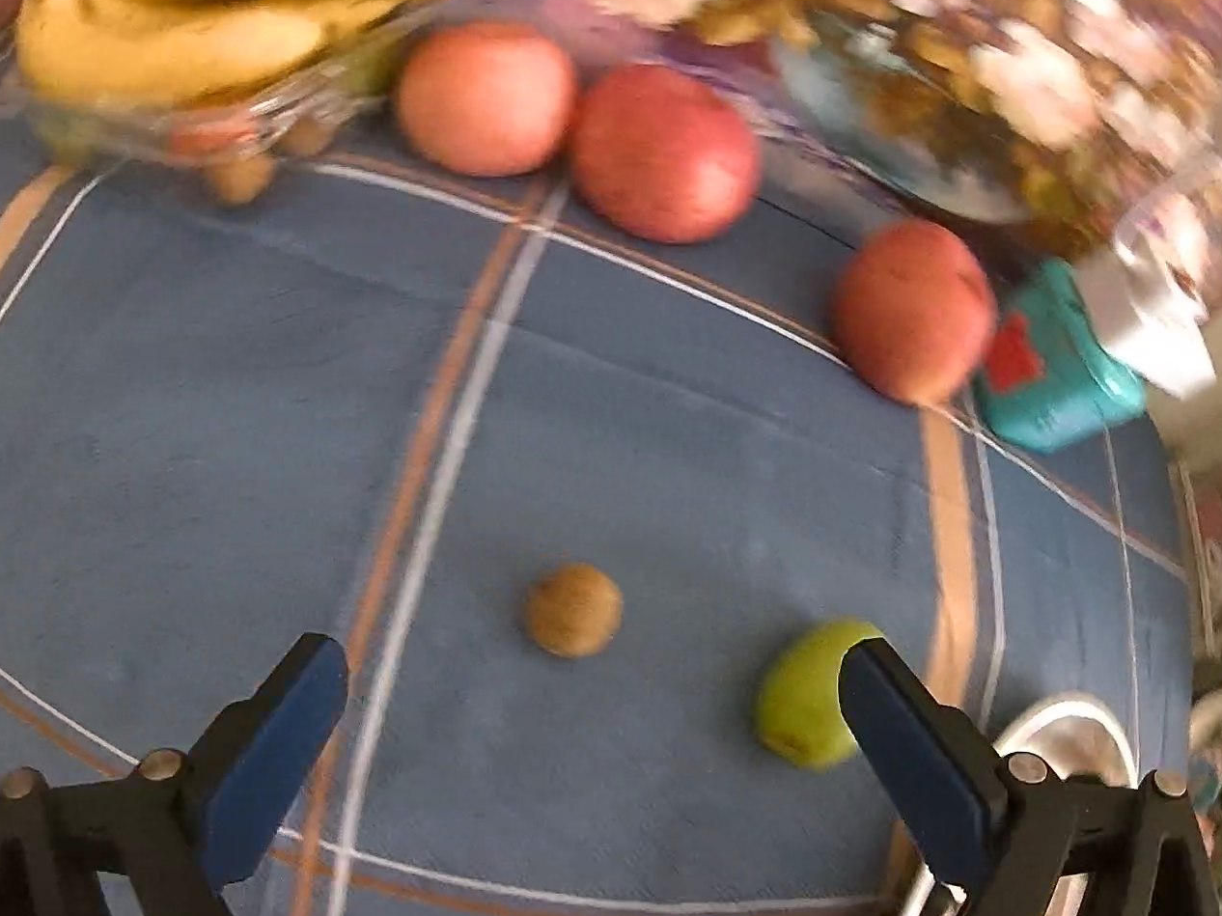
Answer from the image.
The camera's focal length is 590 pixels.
Q: In the camera's image, would moving the green fruit at x=800, y=723 straight to the left head it toward the brown speckled fruit at x=569, y=610?
A: yes
Q: Which edge should a side-to-side scan start from, right or left, if the brown speckled fruit at x=569, y=610 is meant to come after the green fruit at x=800, y=723?
A: right
